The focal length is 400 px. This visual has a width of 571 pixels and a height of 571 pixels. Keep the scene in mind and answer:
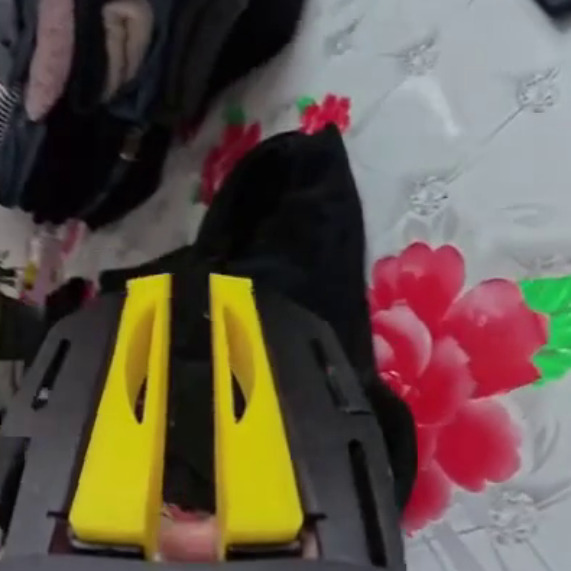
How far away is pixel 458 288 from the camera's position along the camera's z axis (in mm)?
275

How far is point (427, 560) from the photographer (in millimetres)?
232

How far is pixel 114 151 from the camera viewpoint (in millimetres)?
636

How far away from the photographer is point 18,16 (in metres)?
0.364

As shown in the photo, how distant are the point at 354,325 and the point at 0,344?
990mm

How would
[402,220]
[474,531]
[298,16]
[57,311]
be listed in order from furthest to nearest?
1. [57,311]
2. [298,16]
3. [402,220]
4. [474,531]

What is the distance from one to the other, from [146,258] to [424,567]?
0.572 m

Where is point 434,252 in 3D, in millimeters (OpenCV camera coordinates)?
(109, -24, 294)

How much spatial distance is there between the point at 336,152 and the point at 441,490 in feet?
0.857

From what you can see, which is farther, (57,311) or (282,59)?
(57,311)

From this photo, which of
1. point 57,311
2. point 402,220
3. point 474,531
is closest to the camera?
point 474,531

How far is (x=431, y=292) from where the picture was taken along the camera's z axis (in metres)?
0.289

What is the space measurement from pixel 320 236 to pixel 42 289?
1.097 metres

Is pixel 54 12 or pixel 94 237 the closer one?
pixel 54 12

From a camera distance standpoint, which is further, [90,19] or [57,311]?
[57,311]

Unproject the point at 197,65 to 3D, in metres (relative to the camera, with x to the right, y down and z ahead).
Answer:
(-0.104, -0.297, 0.493)

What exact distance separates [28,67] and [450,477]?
2.269 feet

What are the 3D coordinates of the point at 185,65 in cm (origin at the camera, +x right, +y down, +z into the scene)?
(-12.2, -30.2, 49.8)

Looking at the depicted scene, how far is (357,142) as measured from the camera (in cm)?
36.8

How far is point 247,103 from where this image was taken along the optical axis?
1.700ft

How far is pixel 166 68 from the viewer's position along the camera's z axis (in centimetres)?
51.6

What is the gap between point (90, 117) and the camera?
56.7 centimetres

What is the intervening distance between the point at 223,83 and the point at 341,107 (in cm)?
25.3
